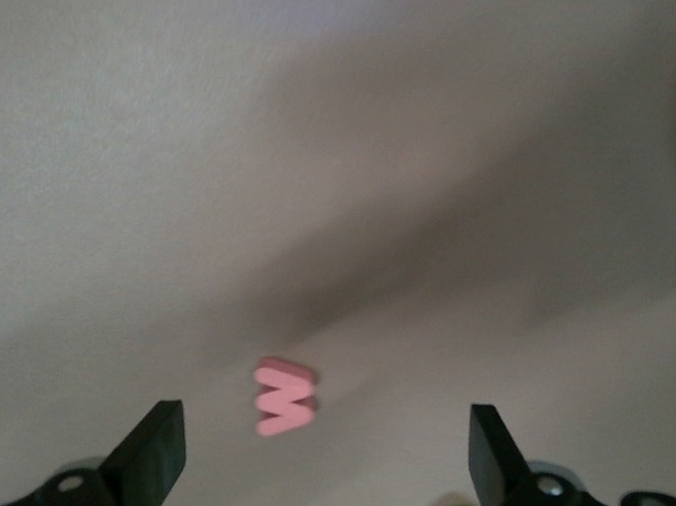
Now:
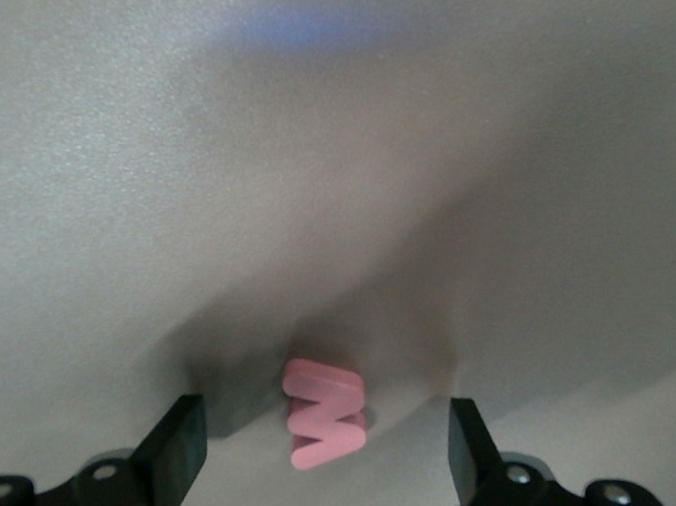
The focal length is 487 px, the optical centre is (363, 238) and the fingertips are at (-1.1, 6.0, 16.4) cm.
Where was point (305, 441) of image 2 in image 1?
[268, 415]
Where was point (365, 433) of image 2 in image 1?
[313, 412]
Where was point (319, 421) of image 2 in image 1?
[280, 402]
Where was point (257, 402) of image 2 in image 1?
[234, 385]
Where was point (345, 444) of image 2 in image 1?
[299, 419]
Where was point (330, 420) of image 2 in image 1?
[289, 401]
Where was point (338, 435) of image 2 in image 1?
[294, 412]
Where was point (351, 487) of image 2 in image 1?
[301, 451]
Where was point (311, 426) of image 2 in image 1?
[274, 405]
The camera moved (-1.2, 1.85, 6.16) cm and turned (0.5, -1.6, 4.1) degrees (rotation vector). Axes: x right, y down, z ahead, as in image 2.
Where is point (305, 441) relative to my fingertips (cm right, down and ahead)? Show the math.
Same point in image 1: (268, 415)
Lens distortion: small
Corrected for the turn = (268, 415) rotated by (-0.5, 1.6, -4.1) degrees = (295, 425)
Shift in y = 425 − 441 = -16 px
Pixels from centre = 425 − 238 = 187 px
Depth = (focal length × move down − pixels from centre × move ahead) / shift = (487 × 1.85 − 187 × 6.16) / (-16) = (900.95 − 1151.92) / (-16) = -250.97 / (-16) = 15.7 cm
Right of the camera = (x − centre x) × depth / focal length = (305 − 363) × 15.7 / 487 = -1.9 cm
Down from the camera = (y − centre y) × depth / focal length = (441 − 238) × 15.7 / 487 = 6.5 cm
From the fingertips = (right, down, depth) − fingertips = (-1.9, 6.5, 15.7) − (-1.1, 6.0, 16.4) = (-0.8, 0.5, -0.7) cm
Between the fingers? yes
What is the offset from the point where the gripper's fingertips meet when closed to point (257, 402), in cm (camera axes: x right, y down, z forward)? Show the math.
Same point in image 1: (234, 385)
Lens distortion: small
Corrected for the turn = (234, 385) rotated by (-0.5, 1.6, -4.1) degrees = (259, 397)
Shift in y = 397 − 402 = -5 px, too small to triangulate
Depth by eye ≈ 15.3 cm
Right of the camera = (x − centre x) × depth / focal length = (257 − 363) × 15.3 / 487 = -3.3 cm
Down from the camera = (y − centre y) × depth / focal length = (402 − 238) × 15.3 / 487 = 5.2 cm
From the fingertips = (right, down, depth) − fingertips = (-3.3, 5.2, 15.3) − (-1.1, 6.0, 16.4) = (-2.2, -0.8, -1.1) cm
Between the fingers? maybe
